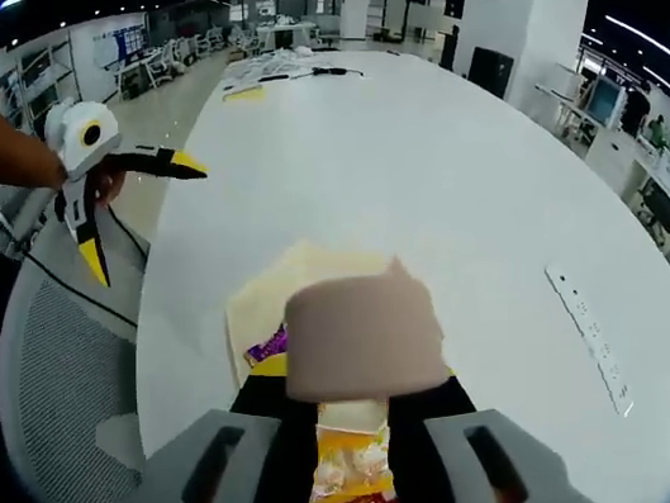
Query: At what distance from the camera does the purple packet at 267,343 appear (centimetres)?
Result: 24.5 cm
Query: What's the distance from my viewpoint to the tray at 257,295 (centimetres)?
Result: 28.6 cm
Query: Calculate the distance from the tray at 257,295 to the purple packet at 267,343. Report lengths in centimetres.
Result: 6.1 cm
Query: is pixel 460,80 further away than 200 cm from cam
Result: no
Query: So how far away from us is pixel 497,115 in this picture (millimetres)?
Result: 714 mm
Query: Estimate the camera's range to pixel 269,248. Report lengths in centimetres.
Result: 35.1 cm
